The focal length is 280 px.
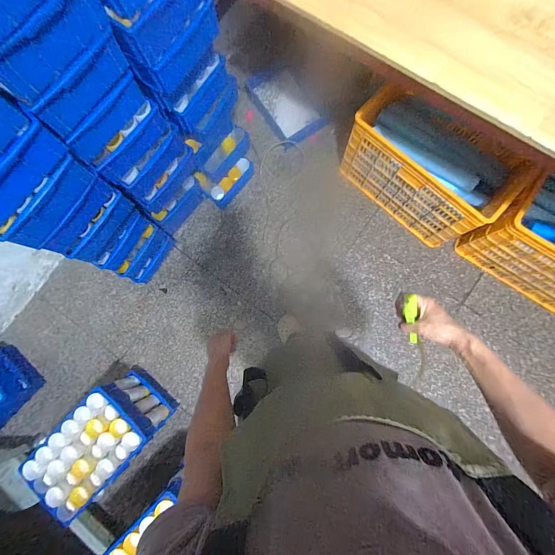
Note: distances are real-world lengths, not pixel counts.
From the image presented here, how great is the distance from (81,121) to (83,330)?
1.002m

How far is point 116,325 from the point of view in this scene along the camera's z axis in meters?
1.344

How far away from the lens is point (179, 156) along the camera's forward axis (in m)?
1.025

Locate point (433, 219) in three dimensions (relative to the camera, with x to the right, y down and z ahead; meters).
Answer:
(0.667, -0.248, 1.201)

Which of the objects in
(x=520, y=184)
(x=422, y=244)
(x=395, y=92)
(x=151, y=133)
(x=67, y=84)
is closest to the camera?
(x=67, y=84)

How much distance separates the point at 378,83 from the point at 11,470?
84.13 inches

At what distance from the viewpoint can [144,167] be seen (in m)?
0.942

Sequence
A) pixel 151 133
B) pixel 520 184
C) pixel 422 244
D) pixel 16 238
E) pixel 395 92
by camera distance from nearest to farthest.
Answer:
pixel 16 238 → pixel 151 133 → pixel 520 184 → pixel 395 92 → pixel 422 244

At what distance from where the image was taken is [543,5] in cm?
64.7

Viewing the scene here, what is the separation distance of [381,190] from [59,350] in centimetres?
167.2

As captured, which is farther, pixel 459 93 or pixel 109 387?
pixel 109 387

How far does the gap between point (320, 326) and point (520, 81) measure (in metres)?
1.013

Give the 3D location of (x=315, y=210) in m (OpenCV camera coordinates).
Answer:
(0.189, -0.335, 1.396)

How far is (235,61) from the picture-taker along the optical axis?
1440 millimetres

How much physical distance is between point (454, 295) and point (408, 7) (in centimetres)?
109.9

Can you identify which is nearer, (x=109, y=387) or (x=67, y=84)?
(x=67, y=84)

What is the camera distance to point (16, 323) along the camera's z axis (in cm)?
132.8

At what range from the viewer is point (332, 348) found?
1.278 m

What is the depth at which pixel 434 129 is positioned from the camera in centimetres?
113.6

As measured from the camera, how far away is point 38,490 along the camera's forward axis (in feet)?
2.989

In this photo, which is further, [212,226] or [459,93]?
[212,226]

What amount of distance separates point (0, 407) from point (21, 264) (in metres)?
0.595

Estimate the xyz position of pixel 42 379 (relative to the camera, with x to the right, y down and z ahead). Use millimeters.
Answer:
(-1040, 452, 1242)
